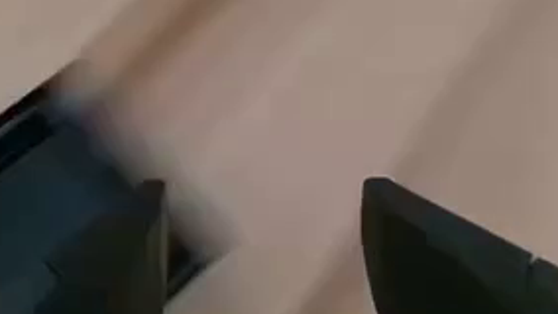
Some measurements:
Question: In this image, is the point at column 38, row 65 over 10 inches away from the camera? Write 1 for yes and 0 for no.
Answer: 0

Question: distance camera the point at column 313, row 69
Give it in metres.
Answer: 0.199 metres

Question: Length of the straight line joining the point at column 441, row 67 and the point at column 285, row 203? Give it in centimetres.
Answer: 7.1 centimetres

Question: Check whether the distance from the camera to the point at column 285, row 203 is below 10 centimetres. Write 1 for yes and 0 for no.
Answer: 0

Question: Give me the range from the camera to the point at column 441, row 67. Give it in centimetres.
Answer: 21.1 centimetres

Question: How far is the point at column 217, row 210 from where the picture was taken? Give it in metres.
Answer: 0.180 metres

